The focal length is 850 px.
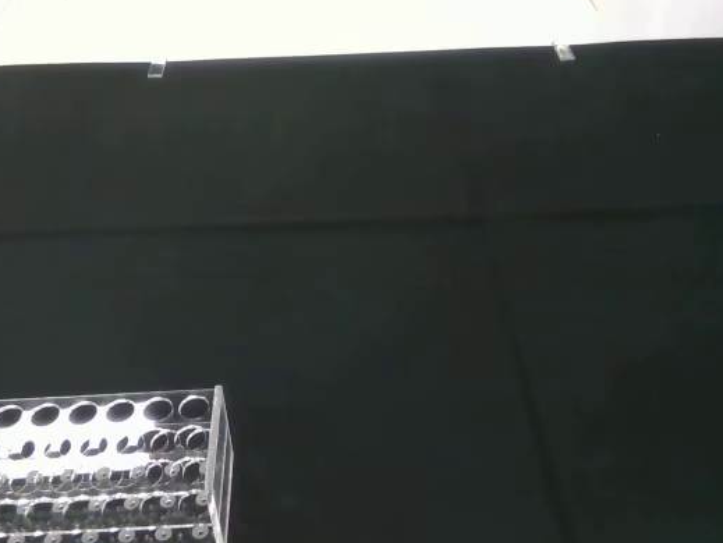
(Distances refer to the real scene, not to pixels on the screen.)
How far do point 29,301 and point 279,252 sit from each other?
0.721 ft

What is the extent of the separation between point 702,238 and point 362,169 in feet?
1.09

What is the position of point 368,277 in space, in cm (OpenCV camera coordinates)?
(0.6, 0.6, 75.5)

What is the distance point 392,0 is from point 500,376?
4.949ft

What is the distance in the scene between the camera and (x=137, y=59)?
3.578 feet

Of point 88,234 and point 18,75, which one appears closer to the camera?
point 88,234

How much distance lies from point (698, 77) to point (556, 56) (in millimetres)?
166

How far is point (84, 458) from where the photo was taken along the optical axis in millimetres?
536

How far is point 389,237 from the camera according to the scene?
0.80m

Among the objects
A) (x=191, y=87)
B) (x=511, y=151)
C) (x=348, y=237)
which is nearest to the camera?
(x=348, y=237)

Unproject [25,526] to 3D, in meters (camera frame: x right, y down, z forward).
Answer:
(-0.214, 0.164, 0.544)

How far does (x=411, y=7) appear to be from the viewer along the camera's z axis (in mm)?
1970

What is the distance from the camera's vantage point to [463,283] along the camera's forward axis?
75.0 cm

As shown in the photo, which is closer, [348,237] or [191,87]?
[348,237]

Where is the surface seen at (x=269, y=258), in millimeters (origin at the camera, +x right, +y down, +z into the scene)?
(-84, -12, 774)

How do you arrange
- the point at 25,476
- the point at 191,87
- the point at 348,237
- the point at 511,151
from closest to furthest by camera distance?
the point at 25,476
the point at 348,237
the point at 511,151
the point at 191,87

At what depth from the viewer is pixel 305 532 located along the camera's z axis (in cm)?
56.4

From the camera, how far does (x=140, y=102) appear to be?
980mm

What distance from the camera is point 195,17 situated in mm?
1922

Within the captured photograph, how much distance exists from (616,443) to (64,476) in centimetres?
38.0

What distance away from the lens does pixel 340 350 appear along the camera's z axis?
0.69 m

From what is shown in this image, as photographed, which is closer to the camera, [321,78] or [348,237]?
[348,237]

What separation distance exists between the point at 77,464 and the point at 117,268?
26.2 cm
